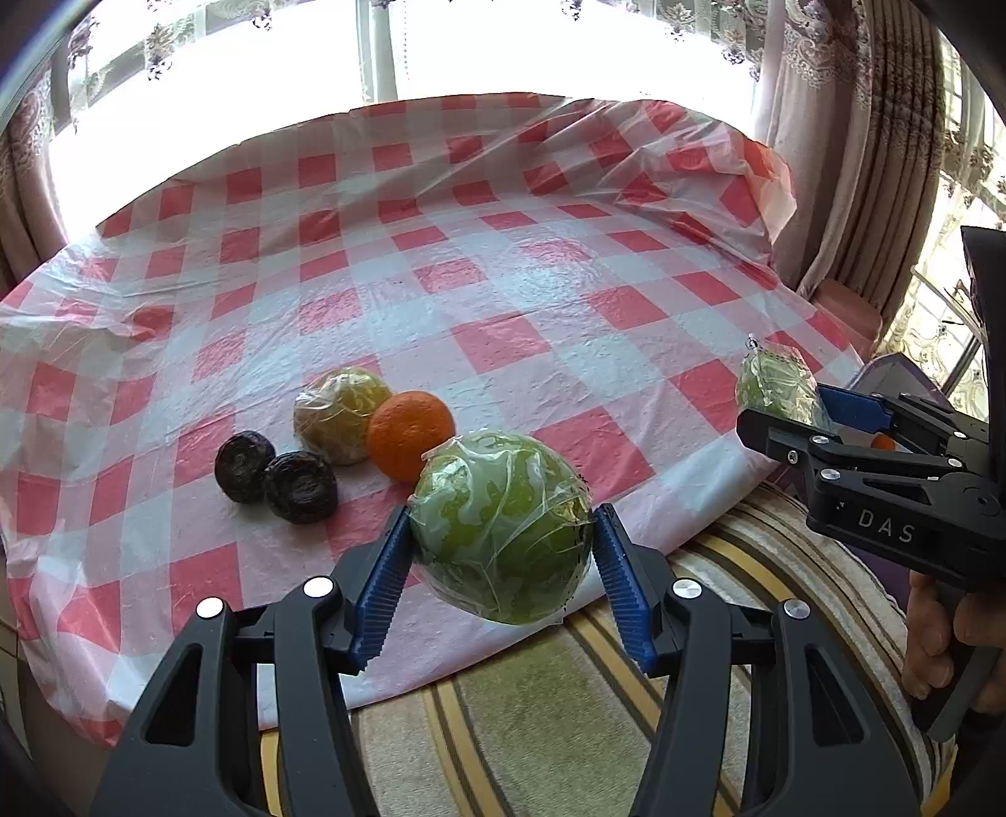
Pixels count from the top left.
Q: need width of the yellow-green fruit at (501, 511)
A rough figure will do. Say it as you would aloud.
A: five centimetres
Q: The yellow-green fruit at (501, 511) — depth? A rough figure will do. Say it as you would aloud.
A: ten centimetres
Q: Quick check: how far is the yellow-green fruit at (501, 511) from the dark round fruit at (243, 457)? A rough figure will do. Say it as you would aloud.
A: sixteen centimetres
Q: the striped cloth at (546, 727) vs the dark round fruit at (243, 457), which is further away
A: the dark round fruit
